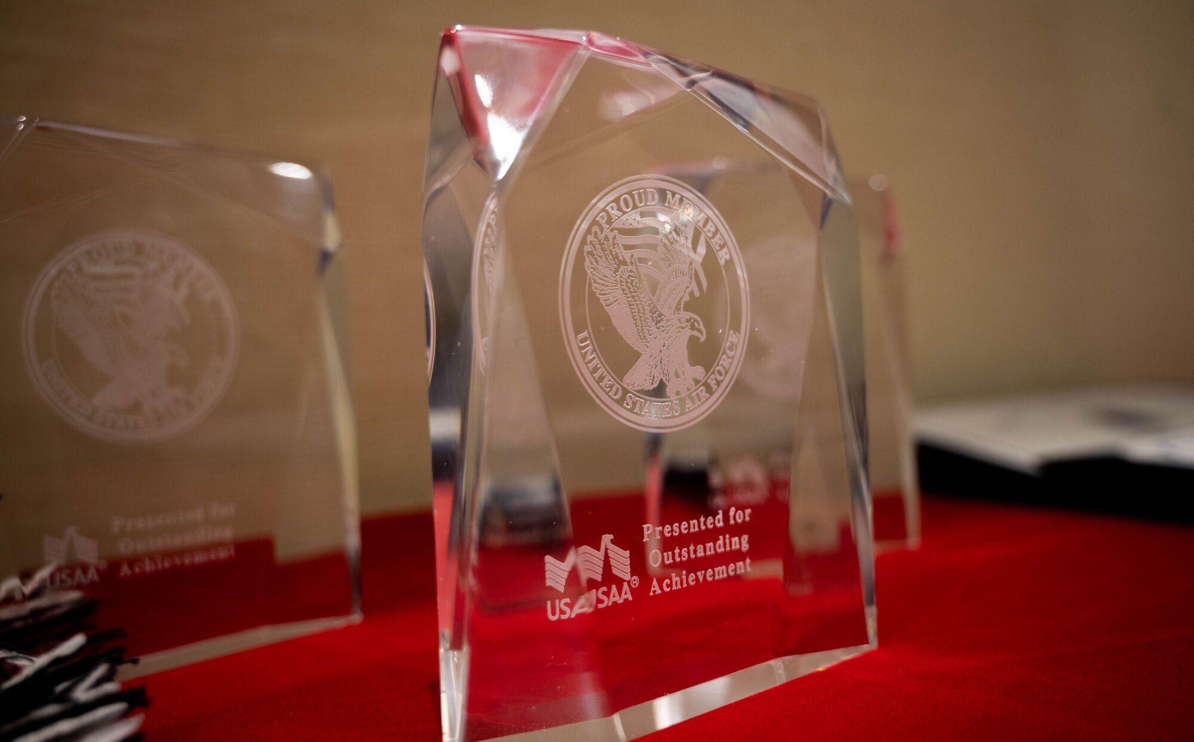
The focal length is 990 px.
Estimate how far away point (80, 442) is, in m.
0.300
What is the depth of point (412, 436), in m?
0.529
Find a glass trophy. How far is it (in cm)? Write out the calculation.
Position in the image: (887, 365)
Edges: (873, 175), (898, 544)
Apparent span = sqrt((898 - 873)^2 + (544 - 175)^2) = 370 px
Physical span: about 15.5 cm
Distance from the camera = focal length * physical span / apparent span = 990 * 15.5 / 370 = 41.5 cm
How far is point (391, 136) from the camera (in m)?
0.520
